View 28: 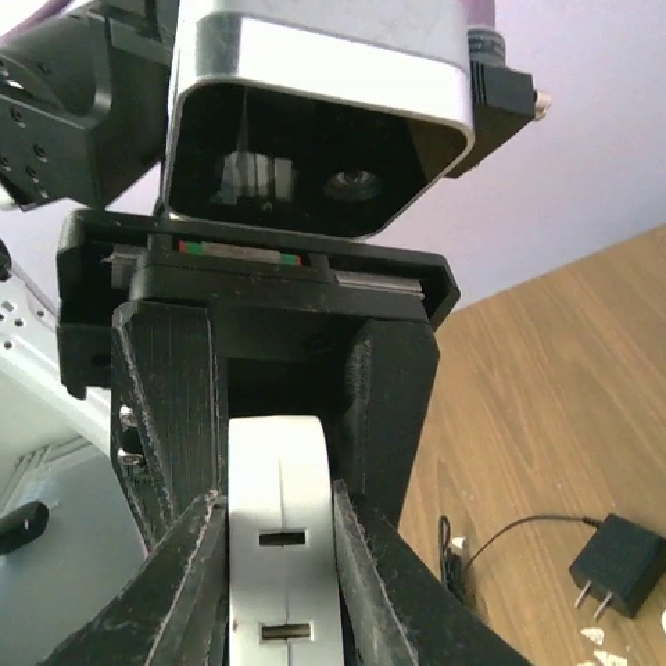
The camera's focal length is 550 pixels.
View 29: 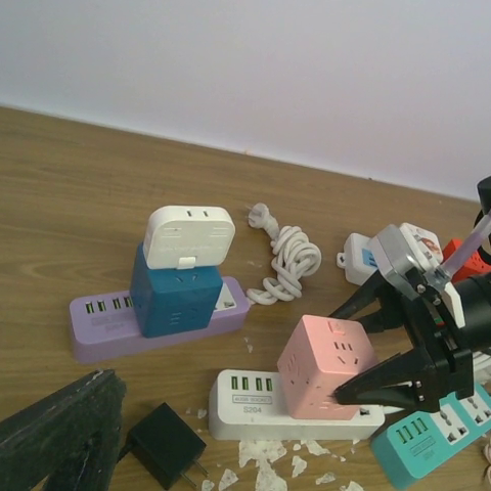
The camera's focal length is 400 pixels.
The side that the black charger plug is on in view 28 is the right.
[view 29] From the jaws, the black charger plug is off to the left as seen in the photo.
